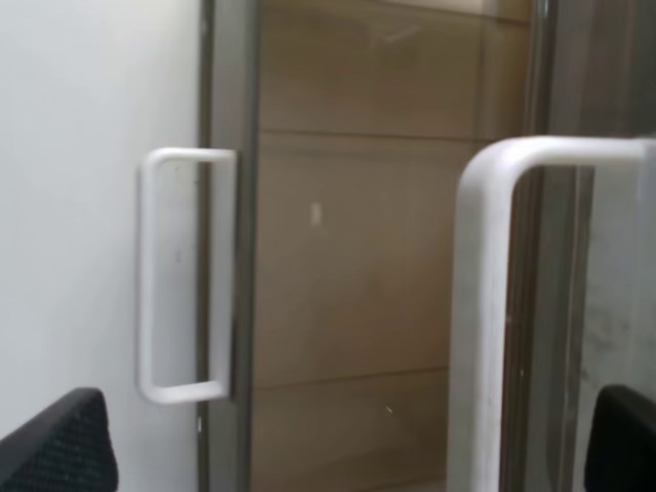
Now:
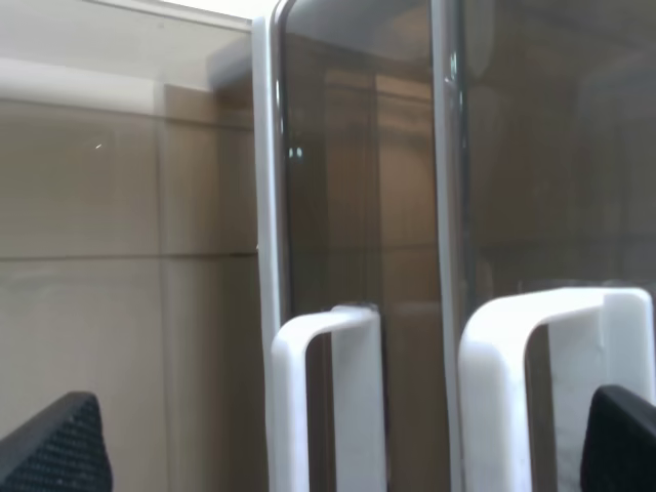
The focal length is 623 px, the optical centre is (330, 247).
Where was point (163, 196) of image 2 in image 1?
[480, 87]
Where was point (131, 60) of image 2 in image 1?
out of view
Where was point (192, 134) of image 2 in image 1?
[508, 31]
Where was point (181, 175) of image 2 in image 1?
[496, 69]
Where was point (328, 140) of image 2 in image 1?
out of view
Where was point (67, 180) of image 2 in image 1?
[412, 72]
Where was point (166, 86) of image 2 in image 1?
out of view
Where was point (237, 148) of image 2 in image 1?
[543, 43]
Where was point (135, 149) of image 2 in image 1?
[463, 44]
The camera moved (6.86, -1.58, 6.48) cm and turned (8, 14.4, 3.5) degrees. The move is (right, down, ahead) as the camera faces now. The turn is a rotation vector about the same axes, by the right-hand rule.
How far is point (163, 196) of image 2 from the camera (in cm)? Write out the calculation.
Same point in image 1: (480, 87)
Lens distortion: small
Corrected for the turn = (480, 87) rotated by (-8, -14.4, -3.5) degrees = (312, 177)
Disparity in x = 312 - 163 = 149 px
Pixels from centre = 312 - 330 = -18 px
Depth = (focal length · move right - pixels from centre · move ahead) / disparity = (623 · 6.86 - (-18) · 6.48) / 149 = (4273.78 - (-116.64)) / 149 = 4390.42 / 149 = 29.5 cm
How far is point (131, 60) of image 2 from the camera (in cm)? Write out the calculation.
Same point in image 1: out of view, so can't triangulate
Estimated depth ≈ 27.0 cm
